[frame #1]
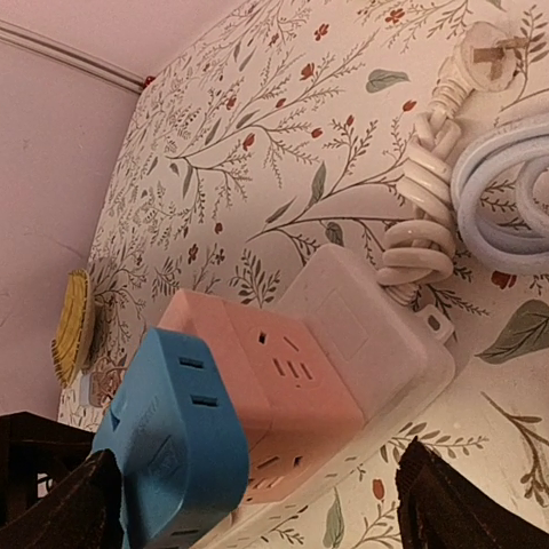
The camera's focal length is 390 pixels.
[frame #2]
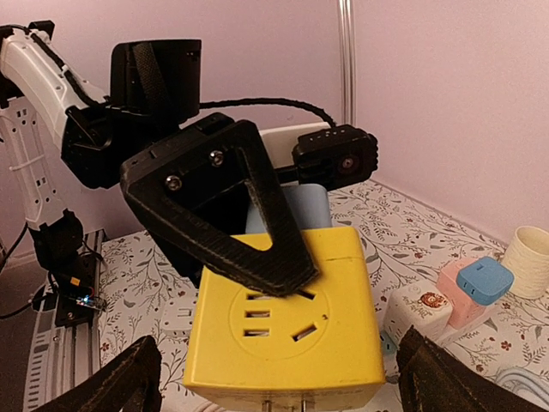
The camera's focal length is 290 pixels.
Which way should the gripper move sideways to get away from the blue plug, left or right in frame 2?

left

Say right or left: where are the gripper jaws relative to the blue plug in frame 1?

right

